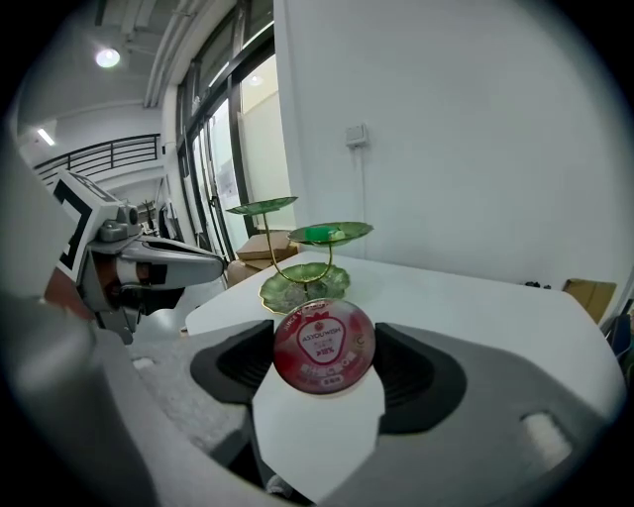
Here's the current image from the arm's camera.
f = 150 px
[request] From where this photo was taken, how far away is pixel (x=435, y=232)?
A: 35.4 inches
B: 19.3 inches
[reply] B: 19.3 inches
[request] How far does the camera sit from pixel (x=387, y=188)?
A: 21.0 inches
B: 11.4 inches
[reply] A: 21.0 inches
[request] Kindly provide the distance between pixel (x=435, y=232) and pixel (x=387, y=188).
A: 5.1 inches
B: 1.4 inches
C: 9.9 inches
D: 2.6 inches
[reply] C: 9.9 inches
